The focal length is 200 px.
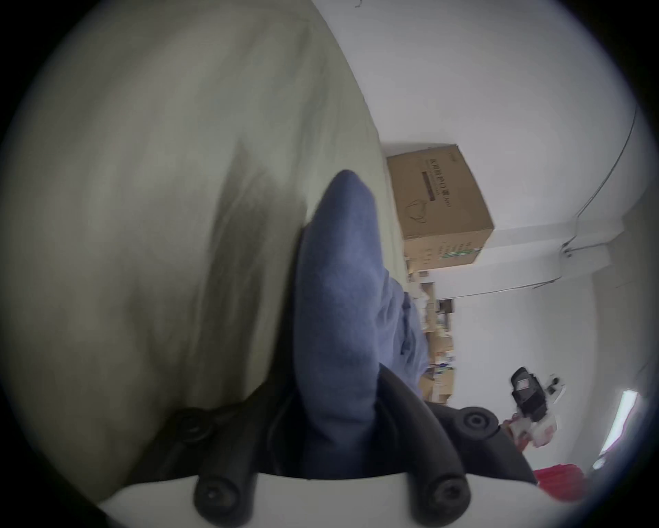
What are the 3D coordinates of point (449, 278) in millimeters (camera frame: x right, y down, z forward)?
(1960, 231, 2812)

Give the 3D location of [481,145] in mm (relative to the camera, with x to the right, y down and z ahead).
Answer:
(969, -760, 842)

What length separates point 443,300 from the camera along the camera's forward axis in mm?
2846

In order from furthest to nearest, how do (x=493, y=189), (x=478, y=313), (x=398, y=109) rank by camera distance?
(x=478, y=313), (x=493, y=189), (x=398, y=109)

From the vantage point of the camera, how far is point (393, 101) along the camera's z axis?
0.715 m

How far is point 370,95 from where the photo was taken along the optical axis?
2.270ft

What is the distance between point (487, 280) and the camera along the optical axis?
255.1cm

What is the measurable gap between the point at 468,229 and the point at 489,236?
0.170m

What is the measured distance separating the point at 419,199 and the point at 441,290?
246.3 centimetres

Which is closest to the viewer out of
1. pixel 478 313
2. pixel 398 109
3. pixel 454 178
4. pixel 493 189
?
pixel 398 109

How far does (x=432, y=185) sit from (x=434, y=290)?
124.5 centimetres

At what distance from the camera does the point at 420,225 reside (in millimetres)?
867

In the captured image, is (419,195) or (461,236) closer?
(461,236)

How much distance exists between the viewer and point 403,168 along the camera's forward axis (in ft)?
3.301

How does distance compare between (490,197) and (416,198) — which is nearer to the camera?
(416,198)

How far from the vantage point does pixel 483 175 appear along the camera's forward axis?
3.534 ft

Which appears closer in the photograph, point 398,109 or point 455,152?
point 398,109

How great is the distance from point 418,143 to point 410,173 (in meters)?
0.232

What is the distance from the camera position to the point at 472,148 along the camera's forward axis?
0.886 m

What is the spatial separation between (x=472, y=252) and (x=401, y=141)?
78.7 centimetres

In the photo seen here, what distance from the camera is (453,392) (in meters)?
2.305

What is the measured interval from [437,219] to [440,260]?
372 mm

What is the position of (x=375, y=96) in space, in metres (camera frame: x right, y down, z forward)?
(0.220, -0.814, 0.696)
